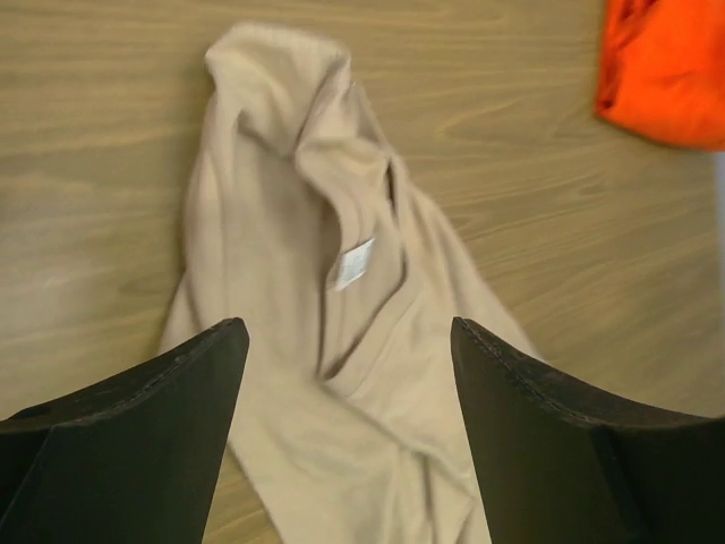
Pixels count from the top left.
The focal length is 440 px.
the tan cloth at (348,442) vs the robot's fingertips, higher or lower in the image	Lower.
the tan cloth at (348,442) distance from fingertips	19.6 cm.
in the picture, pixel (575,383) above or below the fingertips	Below.
